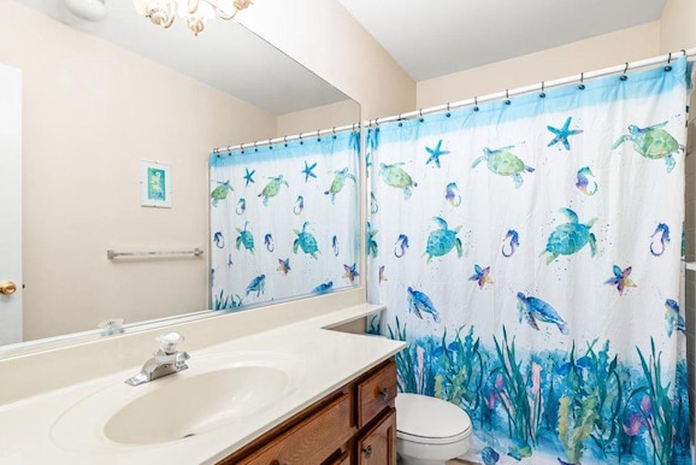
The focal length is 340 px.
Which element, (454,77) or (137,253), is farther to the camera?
(454,77)

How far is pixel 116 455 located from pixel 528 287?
1.63 m

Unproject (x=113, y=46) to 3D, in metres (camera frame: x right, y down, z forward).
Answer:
(-0.64, -0.51, 0.98)

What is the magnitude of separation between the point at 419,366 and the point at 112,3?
1.96 metres

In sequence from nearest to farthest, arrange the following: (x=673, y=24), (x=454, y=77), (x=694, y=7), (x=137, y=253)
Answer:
(x=137, y=253) < (x=694, y=7) < (x=673, y=24) < (x=454, y=77)

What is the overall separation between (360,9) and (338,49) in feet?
0.89

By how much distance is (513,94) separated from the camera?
1644 millimetres

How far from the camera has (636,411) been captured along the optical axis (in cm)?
138

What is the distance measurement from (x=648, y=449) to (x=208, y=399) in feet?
5.71

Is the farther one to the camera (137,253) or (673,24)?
(673,24)

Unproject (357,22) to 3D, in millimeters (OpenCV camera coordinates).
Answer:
(57, -1219, 2008)

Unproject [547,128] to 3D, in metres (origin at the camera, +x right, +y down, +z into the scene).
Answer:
(0.94, -0.49, 1.57)

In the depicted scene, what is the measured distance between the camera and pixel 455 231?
1.78m

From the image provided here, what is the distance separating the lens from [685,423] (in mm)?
1295

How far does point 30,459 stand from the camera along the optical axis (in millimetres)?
564

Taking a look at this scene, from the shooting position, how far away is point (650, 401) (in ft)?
4.42

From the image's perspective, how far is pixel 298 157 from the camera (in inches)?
67.5

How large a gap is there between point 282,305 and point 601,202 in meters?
1.46

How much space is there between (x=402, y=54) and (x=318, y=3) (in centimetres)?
81

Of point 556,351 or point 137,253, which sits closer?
point 137,253

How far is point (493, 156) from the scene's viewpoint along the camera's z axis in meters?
1.70

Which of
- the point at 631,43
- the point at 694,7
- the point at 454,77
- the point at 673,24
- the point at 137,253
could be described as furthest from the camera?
the point at 454,77

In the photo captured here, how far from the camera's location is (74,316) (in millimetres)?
903
